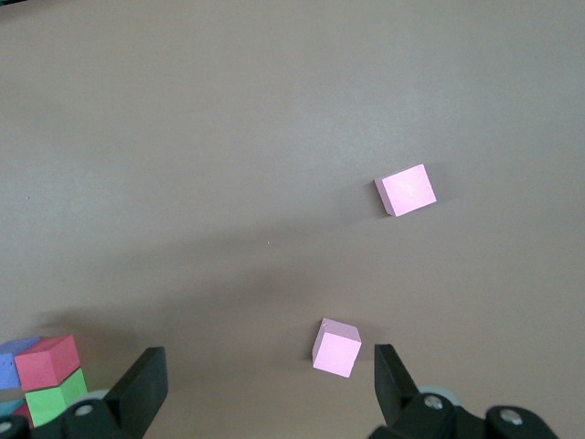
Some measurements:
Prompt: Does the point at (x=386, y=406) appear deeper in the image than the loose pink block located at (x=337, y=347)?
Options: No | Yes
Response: No

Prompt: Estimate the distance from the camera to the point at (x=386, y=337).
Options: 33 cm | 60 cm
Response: 60 cm

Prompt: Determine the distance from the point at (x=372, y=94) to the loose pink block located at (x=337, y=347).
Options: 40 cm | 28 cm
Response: 40 cm

